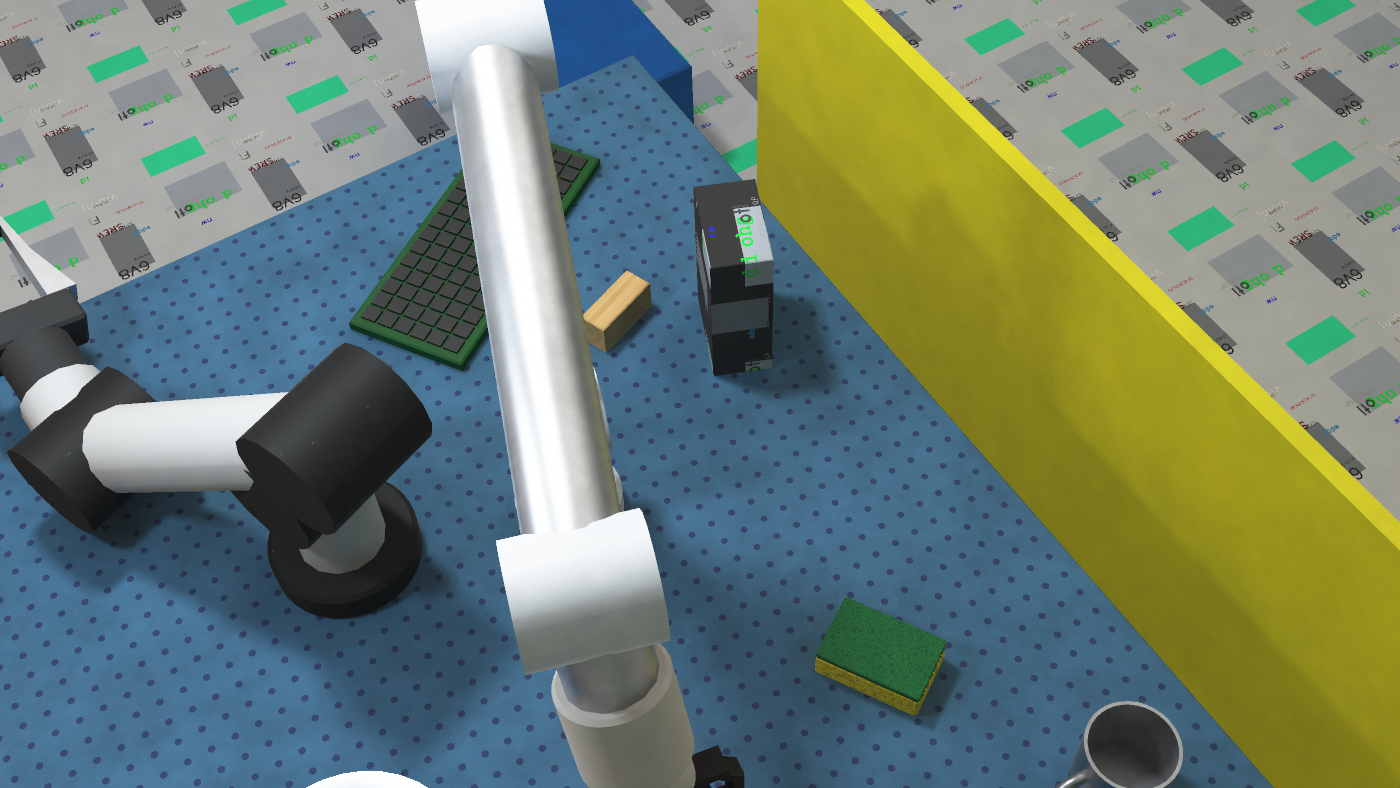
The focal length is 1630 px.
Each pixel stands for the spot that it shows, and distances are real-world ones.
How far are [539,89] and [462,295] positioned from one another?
0.593 metres

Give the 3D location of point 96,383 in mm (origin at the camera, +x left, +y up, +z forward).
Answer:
(539, 9, 1451)

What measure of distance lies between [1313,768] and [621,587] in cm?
104.0

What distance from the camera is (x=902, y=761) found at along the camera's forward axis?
136.3cm

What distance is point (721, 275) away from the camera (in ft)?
4.823

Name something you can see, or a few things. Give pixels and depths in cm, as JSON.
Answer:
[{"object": "sponge", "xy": [880, 656], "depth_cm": 138.1}]

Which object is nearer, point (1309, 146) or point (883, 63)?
point (883, 63)

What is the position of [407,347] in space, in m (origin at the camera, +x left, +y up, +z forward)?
(0.291, 0.046, 1.616)

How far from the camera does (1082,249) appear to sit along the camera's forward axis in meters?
1.559

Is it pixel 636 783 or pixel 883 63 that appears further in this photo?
pixel 883 63

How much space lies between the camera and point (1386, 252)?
8.581 feet

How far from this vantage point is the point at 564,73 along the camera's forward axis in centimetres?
246.9

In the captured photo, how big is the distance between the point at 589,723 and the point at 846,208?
1162 millimetres

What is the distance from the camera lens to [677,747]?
3.128 ft

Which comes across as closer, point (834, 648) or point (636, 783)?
point (636, 783)

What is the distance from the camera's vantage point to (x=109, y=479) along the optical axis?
55.40 inches

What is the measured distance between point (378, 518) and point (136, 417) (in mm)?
222

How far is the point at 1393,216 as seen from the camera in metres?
2.659
